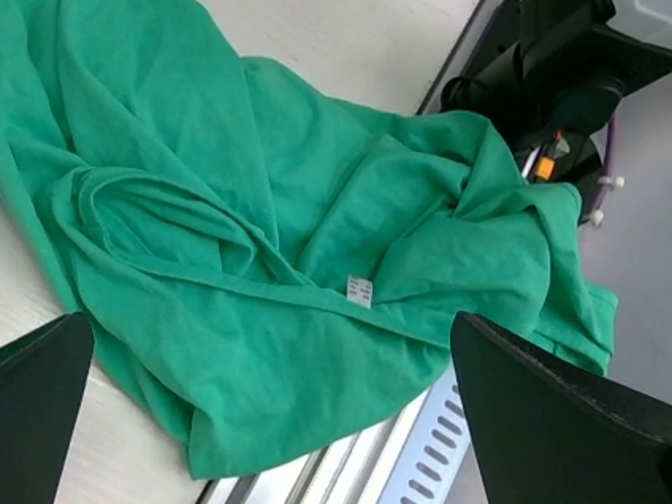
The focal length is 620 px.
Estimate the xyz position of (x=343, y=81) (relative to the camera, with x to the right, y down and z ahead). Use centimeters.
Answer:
(0.4, -11.4, 42.0)

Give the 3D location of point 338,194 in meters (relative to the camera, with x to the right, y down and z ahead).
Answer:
(0.001, -0.034, 0.370)

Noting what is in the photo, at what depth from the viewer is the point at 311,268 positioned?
36.1 cm

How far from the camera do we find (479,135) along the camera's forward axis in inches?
15.31

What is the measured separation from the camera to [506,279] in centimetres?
36.5

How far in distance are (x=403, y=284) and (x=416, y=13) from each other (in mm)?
214

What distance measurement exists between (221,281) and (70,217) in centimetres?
8.2

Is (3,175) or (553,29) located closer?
(3,175)

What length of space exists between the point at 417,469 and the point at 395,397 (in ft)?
0.171

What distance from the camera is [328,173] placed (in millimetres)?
368

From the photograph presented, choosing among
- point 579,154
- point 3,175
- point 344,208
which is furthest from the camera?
point 579,154

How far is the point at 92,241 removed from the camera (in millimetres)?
301

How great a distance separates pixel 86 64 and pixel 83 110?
0.91 inches

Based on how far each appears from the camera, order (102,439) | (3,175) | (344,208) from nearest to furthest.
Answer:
(3,175), (102,439), (344,208)

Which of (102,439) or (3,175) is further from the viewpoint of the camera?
(102,439)

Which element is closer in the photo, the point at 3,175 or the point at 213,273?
the point at 3,175

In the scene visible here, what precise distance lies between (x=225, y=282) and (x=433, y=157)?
0.144 meters

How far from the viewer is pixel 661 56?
0.317 m

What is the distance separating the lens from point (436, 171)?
372 mm

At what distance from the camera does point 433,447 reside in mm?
381

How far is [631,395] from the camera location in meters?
0.099

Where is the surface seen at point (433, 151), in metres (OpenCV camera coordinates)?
(0.060, -0.063, 0.399)

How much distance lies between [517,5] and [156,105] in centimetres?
29.9
